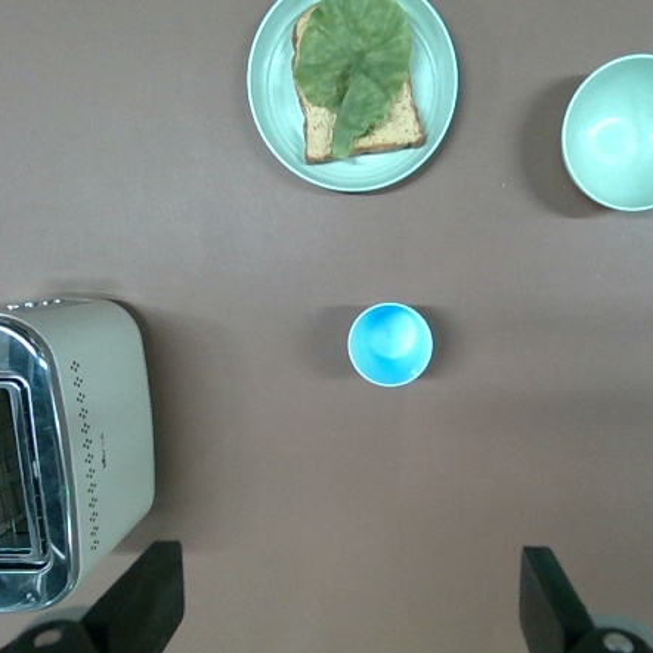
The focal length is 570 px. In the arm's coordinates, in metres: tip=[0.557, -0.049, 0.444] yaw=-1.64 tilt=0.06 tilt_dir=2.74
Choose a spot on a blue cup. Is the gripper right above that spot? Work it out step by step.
Blue cup: at (389, 339)
Spot straight below the gripper: (386, 363)
Error right in the image ≈ 0.002 m
Error up in the image ≈ 0.023 m
Image right, in the arm's axes = (cos(yaw), sin(yaw)) = (cos(-1.64), sin(-1.64)) = (-0.069, -0.998)
Image up, in the arm's axes = (-sin(yaw), cos(yaw)) = (0.998, -0.069)
Move = error right × image right + error up × image up = 0.002 × (-0.069, -0.998) + 0.023 × (0.998, -0.069) = (0.023, -0.004) m
Goal = tip + move = (0.557, -0.049) + (0.023, -0.004) = (0.580, -0.053) m
Distance to move = √(0.023² + (-0.004)²) = 0.023 m
Lined up (within 0.02 m)? 0.023 ≥ 0.02, so no
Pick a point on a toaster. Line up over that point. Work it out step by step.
Toaster: at (37, 383)
Spot straight below the gripper: (386, 363)
Error right in the image ≈ -0.264 m
Error up in the image ≈ 0.011 m, ignoring height (the point only appears below the landing spot because of the viewpoint)
Image right, in the arm's axes = (cos(yaw), sin(yaw)) = (cos(-1.64), sin(-1.64)) = (-0.069, -0.998)
Image up, in the arm's axes = (-sin(yaw), cos(yaw)) = (0.998, -0.069)
Move = error right × image right + error up × image up = -0.264 × (-0.069, -0.998) + 0.011 × (0.998, -0.069) = (0.029, 0.263) m
Goal = tip + move = (0.557, -0.049) + (0.029, 0.263) = (0.586, 0.214) m
Distance to move = √(0.029² + 0.263²) = 0.265 m
Lined up already (within 0.02 m)? 0.265 ≥ 0.02, so no
